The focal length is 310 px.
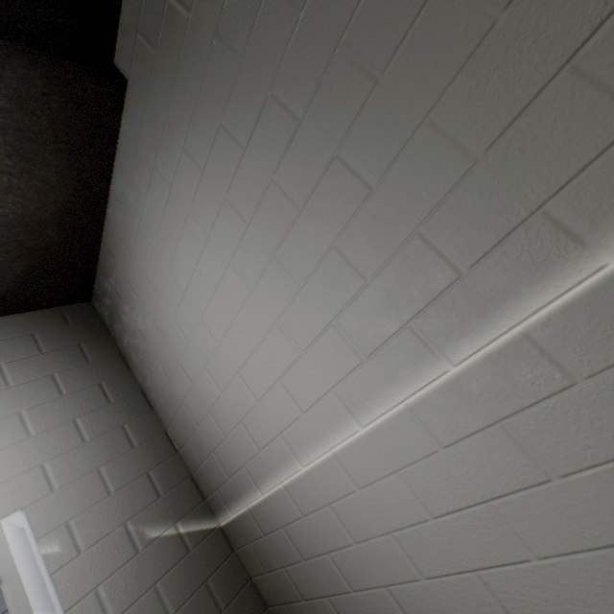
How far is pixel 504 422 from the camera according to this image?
0.78m

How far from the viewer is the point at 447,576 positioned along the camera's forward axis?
98 centimetres

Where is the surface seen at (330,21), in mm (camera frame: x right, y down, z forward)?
(63, -769, 827)

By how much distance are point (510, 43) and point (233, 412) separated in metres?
1.58

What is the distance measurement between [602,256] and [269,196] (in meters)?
0.91

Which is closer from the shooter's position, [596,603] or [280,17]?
[596,603]

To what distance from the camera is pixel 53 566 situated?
142 cm

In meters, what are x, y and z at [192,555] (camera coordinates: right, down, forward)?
(-0.64, 1.38, 1.70)

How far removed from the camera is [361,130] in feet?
2.76

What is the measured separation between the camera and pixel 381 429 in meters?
1.01

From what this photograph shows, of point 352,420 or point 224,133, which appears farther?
point 224,133

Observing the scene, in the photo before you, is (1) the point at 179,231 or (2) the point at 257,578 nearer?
(1) the point at 179,231

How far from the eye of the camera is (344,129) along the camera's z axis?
2.84 feet

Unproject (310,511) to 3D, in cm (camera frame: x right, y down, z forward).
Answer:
(1, 88, 132)

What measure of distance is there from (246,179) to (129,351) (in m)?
1.64

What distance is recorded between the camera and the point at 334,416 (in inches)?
44.2

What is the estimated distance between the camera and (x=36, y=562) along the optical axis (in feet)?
4.53

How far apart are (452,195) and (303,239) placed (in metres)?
0.47

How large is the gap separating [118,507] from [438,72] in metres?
2.32

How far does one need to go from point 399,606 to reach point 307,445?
65 cm

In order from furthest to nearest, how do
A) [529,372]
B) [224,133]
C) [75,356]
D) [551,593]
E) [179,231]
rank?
[75,356]
[179,231]
[224,133]
[551,593]
[529,372]

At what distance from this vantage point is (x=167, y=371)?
1855mm

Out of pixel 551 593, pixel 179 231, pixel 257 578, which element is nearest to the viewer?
pixel 551 593
